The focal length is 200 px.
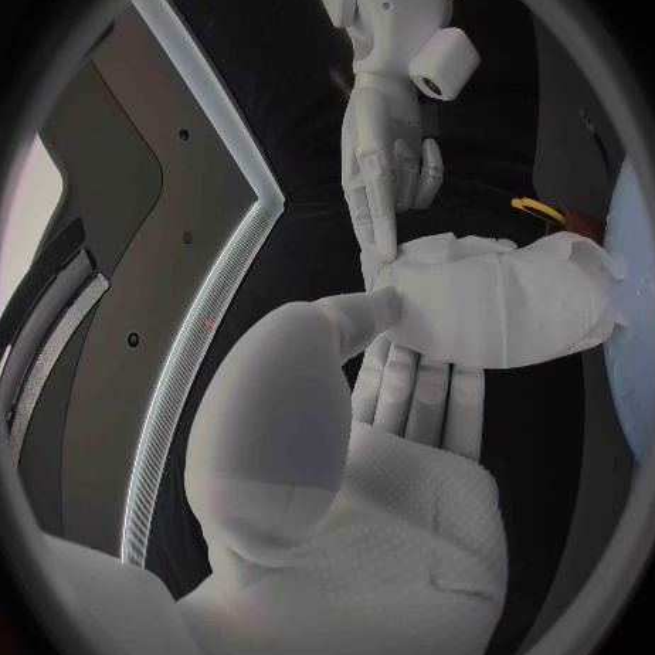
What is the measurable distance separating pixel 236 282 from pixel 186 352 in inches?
21.20

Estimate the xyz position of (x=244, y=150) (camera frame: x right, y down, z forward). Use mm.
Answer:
(-625, -1064, 1148)

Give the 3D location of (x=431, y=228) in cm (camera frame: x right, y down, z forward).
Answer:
(46.2, -35.5, 74.4)

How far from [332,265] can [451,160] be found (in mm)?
842

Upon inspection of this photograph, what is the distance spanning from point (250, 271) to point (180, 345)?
0.649m

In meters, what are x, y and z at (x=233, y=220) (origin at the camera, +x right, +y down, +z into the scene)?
(-0.685, -0.624, 1.228)

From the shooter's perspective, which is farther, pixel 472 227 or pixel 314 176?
pixel 314 176

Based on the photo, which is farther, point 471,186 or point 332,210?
point 332,210

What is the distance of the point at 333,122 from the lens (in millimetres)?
905

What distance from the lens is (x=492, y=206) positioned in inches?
24.56

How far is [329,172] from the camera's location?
1184mm

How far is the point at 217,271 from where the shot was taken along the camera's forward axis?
120.8 cm

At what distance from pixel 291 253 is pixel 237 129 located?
907 mm

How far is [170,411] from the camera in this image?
1029 mm

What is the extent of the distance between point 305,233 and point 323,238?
7.47 inches

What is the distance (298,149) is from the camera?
3.761 feet

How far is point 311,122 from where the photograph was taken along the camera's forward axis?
3.130 ft

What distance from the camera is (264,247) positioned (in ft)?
4.604

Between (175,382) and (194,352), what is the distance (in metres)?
0.220

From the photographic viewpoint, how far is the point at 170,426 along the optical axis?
102.6 cm
